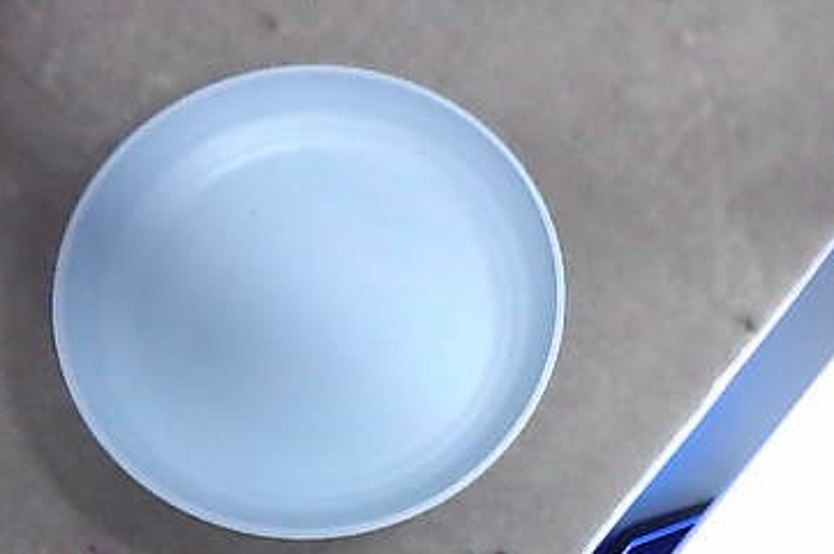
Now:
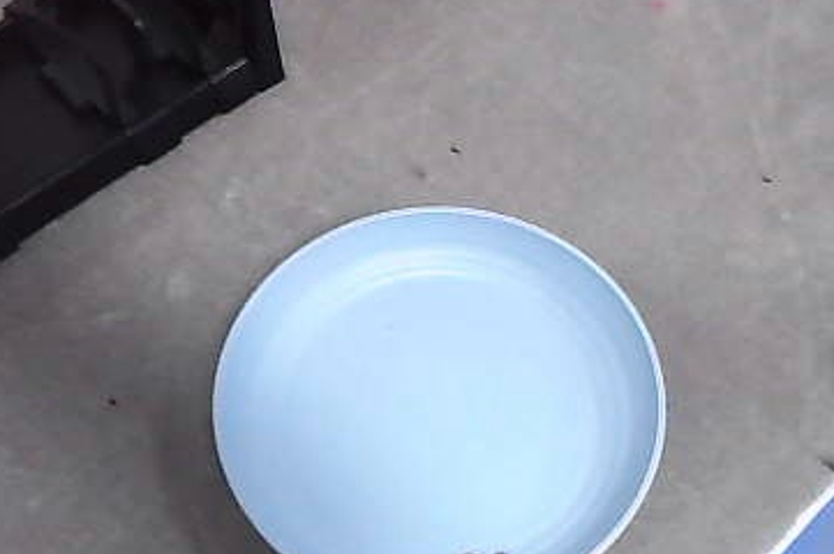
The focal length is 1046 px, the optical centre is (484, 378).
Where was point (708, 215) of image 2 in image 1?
[602, 46]
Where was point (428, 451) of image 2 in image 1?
[307, 353]
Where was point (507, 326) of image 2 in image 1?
[384, 201]
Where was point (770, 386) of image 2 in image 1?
[680, 241]
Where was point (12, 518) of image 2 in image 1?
out of view
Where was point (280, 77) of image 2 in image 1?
out of view
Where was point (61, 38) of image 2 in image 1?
out of view
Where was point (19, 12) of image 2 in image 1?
out of view
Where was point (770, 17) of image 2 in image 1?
out of view
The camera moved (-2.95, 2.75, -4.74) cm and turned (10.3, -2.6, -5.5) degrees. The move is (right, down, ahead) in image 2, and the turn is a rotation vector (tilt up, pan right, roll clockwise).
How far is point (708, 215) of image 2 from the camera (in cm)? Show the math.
Same point in image 1: (602, 46)
Lens distortion: small
With the camera's turn undone = (602, 46) rotated by (-10.3, 2.6, 5.5) degrees = (666, 257)
Disparity in x = 666 - 708 = -42 px
Pixels from centre = 666 - 484 = 182 px
Depth = (focal length * move right - pixels from centre * move ahead) / disparity = (1046 * (-2.95) - 182 * (-4.74)) / (-42) = (-3085.7 - (-862.68)) / (-42) = -2223.02 / (-42) = 52.9 cm
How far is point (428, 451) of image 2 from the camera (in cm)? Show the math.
Same point in image 1: (307, 353)
Lens distortion: small
With the camera's turn undone = (307, 353) rotated by (-10.3, 2.6, 5.5) degrees = (348, 527)
Disparity in x = 348 - 428 = -80 px
Pixels from centre = 348 - 484 = -136 px
Depth = (focal length * move right - pixels from centre * move ahead) / disparity = (1046 * (-2.95) - (-136) * (-4.74)) / (-80) = (-3085.7 - 644.64) / (-80) = -3730.34 / (-80) = 46.6 cm
